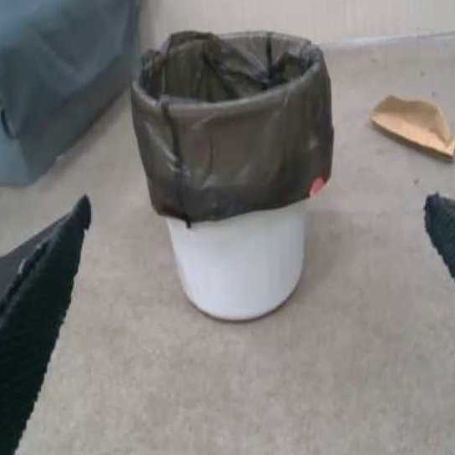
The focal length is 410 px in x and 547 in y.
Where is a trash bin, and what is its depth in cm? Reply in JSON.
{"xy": [234, 113], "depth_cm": 47.0}
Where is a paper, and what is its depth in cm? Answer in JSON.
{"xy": [417, 122], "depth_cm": 92.0}
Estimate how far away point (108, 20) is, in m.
1.300
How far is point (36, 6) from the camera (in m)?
1.020
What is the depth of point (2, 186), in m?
1.018
